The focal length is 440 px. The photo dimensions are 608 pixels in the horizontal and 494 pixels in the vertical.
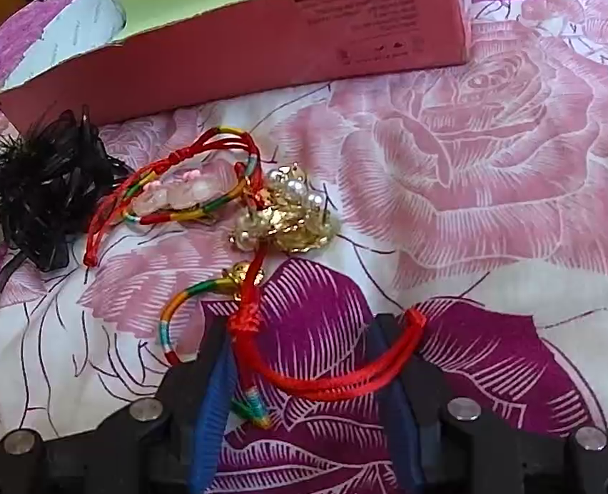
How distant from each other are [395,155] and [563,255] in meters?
0.062

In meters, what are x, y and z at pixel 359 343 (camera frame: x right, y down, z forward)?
(0.014, 0.024, 0.107)

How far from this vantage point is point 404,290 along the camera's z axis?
109 millimetres

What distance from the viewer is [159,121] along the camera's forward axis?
20.6cm

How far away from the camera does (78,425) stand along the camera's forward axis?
10.7cm

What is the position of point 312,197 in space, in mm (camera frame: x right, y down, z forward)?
(3, -15, 135)

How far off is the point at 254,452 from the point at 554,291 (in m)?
0.082

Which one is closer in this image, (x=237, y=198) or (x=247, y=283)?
(x=247, y=283)

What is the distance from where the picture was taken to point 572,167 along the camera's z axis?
0.361 feet

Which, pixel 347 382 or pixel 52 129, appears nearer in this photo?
pixel 347 382

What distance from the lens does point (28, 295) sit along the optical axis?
5.85 inches

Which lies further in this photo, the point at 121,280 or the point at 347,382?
the point at 121,280

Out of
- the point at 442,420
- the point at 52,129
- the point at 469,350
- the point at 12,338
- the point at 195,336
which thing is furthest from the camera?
the point at 52,129

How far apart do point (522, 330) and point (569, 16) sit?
15.2 centimetres

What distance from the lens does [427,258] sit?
11.2 cm

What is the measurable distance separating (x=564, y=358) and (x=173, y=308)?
10.4 cm

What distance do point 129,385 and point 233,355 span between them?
1.33 inches

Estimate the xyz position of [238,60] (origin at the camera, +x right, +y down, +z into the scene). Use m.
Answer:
(-0.028, -0.079, 0.172)

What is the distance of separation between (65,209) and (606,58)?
0.227m

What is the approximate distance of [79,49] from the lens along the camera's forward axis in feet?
0.935

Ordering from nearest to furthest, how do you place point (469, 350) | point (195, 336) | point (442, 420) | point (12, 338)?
point (442, 420)
point (469, 350)
point (195, 336)
point (12, 338)

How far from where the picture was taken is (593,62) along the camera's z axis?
0.132 metres

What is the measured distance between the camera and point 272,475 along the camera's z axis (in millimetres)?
95
